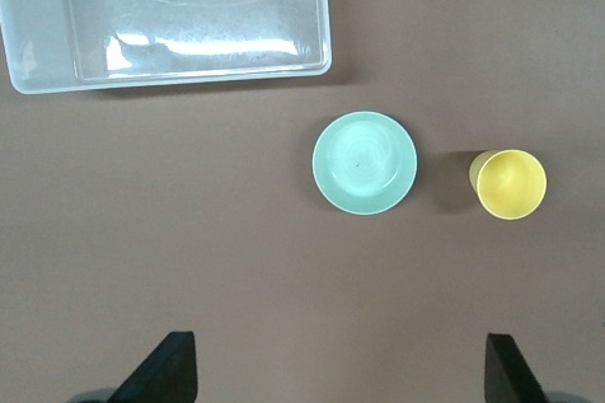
Input: Does the yellow cup at (507, 178) lie on the left-hand or right-hand side of the gripper?
Output: right
Input: Calculate the end-effector-frame translation, excluding approach, that aligns the gripper with the mint-green bowl at (365, 159). Report lengths in centimeters.
Output: 0 to the right, 4 up
Input: Is the gripper going to be short of the mint-green bowl at (365, 159) even after moving 72 cm in the direction it points? True or false?
Output: False.
Input: in my own camera frame should I move up or down so I'm pointing straight at the yellow cup at (507, 178)
Output: up
